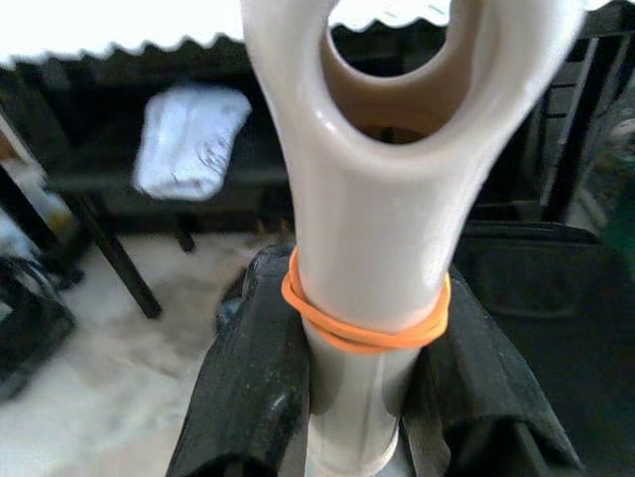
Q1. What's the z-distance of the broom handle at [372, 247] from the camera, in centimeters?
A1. approximately 6 centimeters

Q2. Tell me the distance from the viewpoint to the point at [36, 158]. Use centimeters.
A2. approximately 109 centimeters

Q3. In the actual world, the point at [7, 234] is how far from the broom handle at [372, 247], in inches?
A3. approximately 50 inches

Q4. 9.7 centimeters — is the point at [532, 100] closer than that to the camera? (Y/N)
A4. Y

